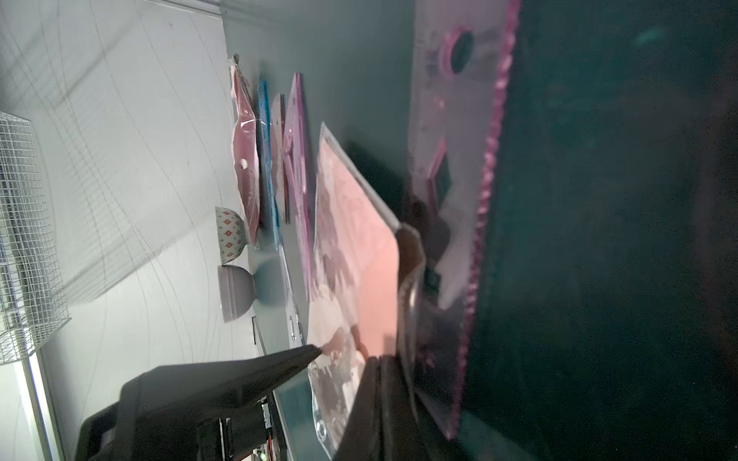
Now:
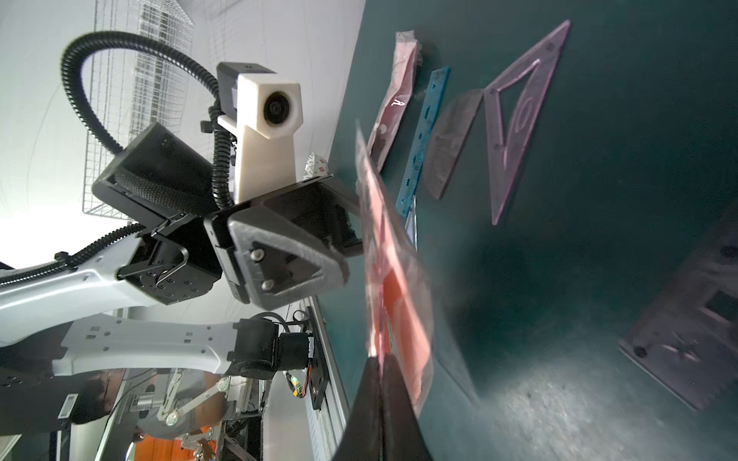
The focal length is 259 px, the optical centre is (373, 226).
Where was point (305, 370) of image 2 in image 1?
[264, 440]
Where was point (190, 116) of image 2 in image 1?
[63, 217]
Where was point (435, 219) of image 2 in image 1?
[288, 242]
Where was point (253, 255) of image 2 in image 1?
moved
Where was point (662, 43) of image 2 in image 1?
out of view
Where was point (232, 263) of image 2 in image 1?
moved
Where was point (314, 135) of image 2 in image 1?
[220, 185]
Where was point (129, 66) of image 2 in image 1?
out of view
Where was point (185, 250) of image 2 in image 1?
moved
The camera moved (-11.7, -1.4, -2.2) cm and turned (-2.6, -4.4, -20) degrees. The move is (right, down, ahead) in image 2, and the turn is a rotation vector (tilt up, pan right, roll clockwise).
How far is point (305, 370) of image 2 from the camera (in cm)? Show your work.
Same point in image 1: (264, 440)
Lens distortion: small, but non-square pixels can throw off triangulation
Depth ≈ 47.4 cm
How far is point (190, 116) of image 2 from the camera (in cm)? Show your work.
Same point in image 1: (63, 217)
Lens distortion: small
Corrected for the turn = (63, 217) rotated by (2.6, 4.4, 20) degrees = (126, 112)
Parallax in x = 126 − 190 = -64 px
Pixels from centre = 126 − 373 = -247 px
Depth = (focal length × move right − pixels from centre × move ahead) ÷ parallax = (259 × (-11.7) − (-247) × (-2.2)) ÷ (-64) = (-3030.3 − 543.4) ÷ (-64) = -3573.7 ÷ (-64) = 55.8 cm
